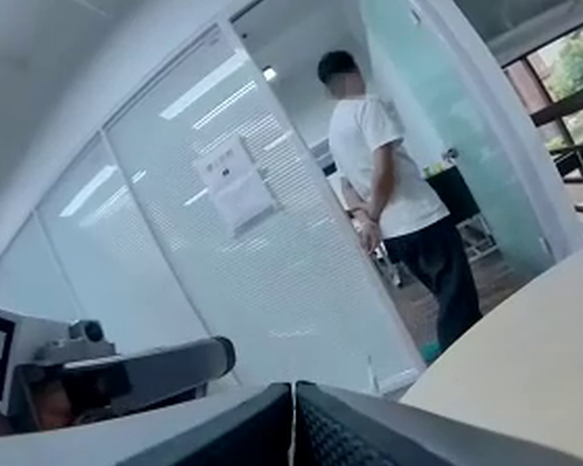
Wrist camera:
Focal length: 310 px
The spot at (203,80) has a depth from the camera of 1.68 m.
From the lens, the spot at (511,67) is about 3.93 m away.
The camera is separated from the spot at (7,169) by 2.33 m.
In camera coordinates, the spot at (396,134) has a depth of 1.24 m.
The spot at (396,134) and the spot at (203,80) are 1.15 m apart.
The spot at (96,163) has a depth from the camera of 1.98 m.
